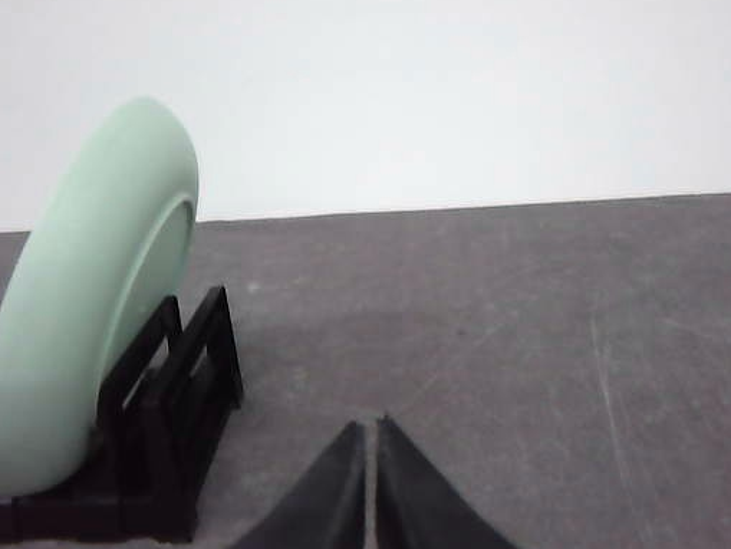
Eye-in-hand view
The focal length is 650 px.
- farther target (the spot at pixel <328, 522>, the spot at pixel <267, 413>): the spot at pixel <267, 413>
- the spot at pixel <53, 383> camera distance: 0.24 m
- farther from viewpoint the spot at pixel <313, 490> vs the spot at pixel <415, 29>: the spot at pixel <415, 29>
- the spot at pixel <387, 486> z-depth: 0.10 m
